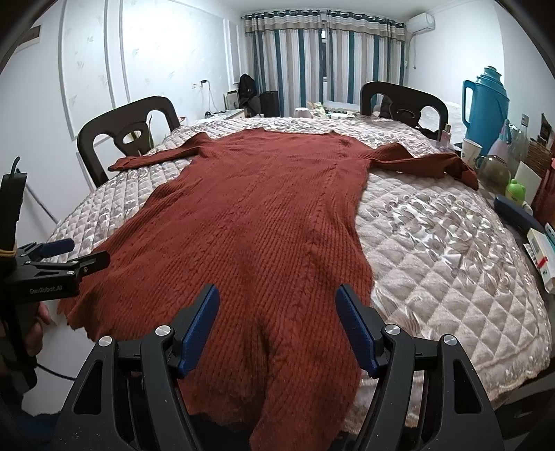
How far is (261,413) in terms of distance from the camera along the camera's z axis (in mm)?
88

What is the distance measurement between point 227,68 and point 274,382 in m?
3.961

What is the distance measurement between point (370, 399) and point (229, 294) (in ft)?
0.435

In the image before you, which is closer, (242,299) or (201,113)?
(242,299)

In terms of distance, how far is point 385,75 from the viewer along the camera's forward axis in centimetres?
290.0

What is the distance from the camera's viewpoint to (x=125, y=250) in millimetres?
204

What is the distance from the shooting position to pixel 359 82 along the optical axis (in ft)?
10.370

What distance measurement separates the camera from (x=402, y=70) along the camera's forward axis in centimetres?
270.3

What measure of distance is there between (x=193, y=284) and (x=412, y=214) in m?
0.269

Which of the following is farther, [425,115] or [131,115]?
[425,115]

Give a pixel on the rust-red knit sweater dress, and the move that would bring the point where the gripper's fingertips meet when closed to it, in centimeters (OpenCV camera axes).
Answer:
(264, 222), offset (-1.3, -4.7, 8.7)

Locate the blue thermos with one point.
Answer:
(486, 108)

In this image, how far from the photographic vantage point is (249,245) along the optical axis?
194 millimetres

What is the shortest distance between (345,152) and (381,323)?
1.212ft

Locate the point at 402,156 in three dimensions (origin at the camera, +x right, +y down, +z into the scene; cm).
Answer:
(23.4, -14.1, 32.9)

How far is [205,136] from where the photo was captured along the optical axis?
46.4cm

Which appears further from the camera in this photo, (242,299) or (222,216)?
(222,216)

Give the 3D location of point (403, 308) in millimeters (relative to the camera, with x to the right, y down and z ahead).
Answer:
(106, 63, 147)

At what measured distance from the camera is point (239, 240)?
20.5 cm
